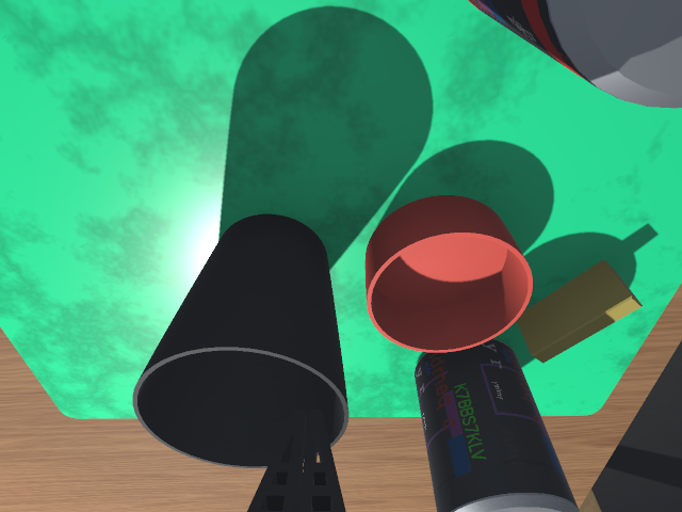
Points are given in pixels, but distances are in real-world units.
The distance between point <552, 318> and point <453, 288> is 6.2cm.
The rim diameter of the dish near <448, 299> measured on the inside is 8.1cm.
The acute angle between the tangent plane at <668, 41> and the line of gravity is 90°.
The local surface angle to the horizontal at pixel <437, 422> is 90°.
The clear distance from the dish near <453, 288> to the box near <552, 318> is 3.4cm.
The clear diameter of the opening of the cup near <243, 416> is 8.3cm.
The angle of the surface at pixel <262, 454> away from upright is 5°.
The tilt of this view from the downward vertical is 38°.
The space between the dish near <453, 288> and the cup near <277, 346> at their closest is 1.7cm.
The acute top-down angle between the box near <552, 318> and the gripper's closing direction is 51°.
